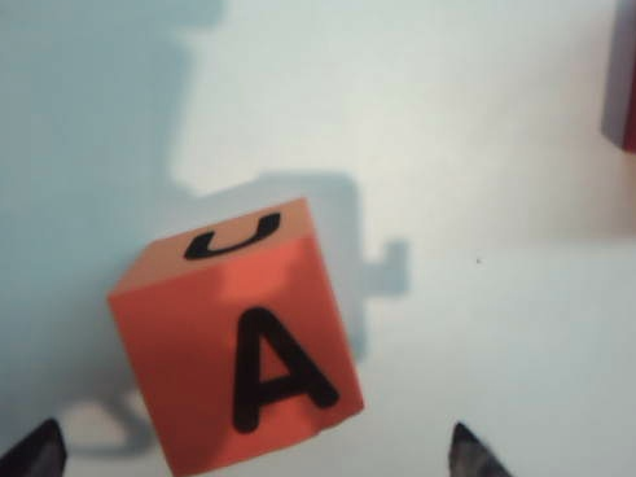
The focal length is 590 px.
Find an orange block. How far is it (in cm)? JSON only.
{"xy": [233, 336], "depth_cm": 14.4}
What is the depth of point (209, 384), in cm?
14.6
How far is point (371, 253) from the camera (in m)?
0.194
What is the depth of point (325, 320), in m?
0.145
